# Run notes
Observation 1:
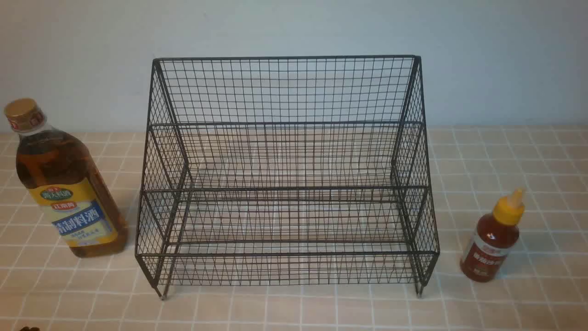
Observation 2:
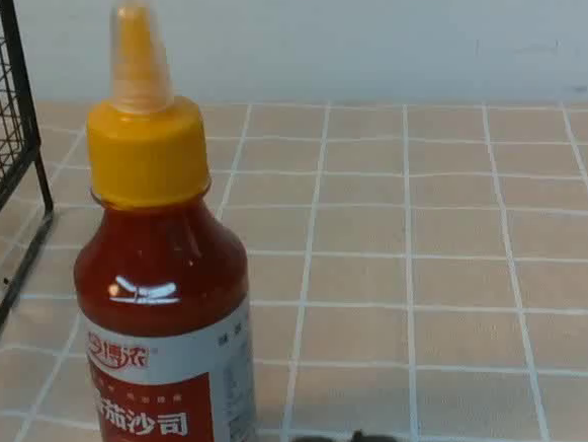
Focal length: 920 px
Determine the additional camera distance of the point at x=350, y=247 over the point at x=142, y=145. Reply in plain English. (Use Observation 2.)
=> Around 227 mm deeper.
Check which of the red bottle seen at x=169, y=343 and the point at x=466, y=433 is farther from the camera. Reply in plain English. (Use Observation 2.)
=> The point at x=466, y=433 is the farther one.
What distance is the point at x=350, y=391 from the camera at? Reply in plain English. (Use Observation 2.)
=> I'd estimate 386 mm.
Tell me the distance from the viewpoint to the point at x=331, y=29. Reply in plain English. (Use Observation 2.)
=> The camera is 600 mm from the point at x=331, y=29.
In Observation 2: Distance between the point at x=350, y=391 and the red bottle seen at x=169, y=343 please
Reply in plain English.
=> Around 140 mm.
